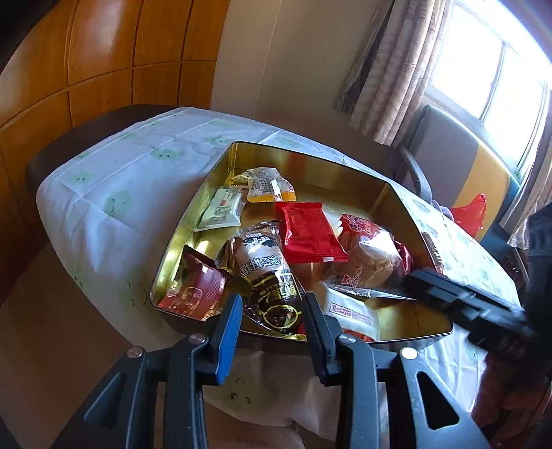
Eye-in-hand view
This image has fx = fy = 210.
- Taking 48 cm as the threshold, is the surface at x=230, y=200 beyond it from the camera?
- nope
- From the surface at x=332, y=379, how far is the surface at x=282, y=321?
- It comes to 10.0 cm.
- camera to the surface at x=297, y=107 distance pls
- The surface at x=297, y=107 sits about 122.5 cm away.
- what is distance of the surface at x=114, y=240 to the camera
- Roughly 19.3 cm from the viewpoint.
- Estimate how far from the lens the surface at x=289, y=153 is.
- That's 30.8 cm.
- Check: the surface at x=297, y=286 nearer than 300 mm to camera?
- yep
